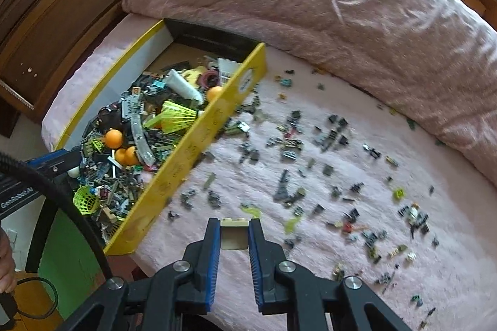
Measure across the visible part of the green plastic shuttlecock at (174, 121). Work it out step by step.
Actual size: about 5.1 cm
Opposite edges: (171, 132), (181, 105)
Apparent size = sqrt((181 - 171)^2 + (132 - 105)^2) = 29 px
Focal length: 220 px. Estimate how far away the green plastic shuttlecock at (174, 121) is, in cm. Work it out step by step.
Depth = focal length * actual size / apparent size = 220 * 5.1 / 29 = 38.7 cm
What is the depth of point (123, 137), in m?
0.381
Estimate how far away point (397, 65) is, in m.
0.308
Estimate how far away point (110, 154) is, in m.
0.378
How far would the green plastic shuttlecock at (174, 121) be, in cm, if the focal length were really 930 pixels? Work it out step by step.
Depth = focal length * actual size / apparent size = 930 * 5.1 / 29 = 163.6 cm
